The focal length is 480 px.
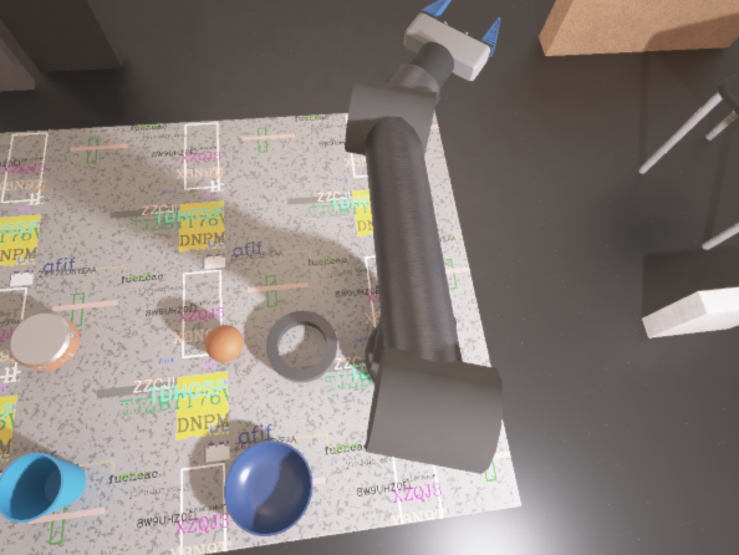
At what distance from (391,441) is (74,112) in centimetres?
202.6

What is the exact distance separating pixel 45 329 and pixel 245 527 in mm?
413

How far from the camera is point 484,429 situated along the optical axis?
0.39 m

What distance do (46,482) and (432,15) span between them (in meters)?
0.85

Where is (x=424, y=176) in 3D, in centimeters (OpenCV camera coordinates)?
(6.4, -11.8, 55.8)

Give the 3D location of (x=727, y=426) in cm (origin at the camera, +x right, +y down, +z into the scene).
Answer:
(118.1, 49.1, 158.2)

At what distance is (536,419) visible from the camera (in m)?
1.55

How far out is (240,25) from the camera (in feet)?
6.84

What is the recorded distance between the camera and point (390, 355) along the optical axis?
1.378ft

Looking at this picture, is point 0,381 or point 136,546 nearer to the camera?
point 136,546

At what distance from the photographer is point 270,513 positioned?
66.6 cm

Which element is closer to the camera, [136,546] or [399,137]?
[399,137]

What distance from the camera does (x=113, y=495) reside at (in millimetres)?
666

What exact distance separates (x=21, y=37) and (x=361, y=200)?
172.6 centimetres

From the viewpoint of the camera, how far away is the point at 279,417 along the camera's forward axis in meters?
0.72

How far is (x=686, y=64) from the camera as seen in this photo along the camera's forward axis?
218.1cm
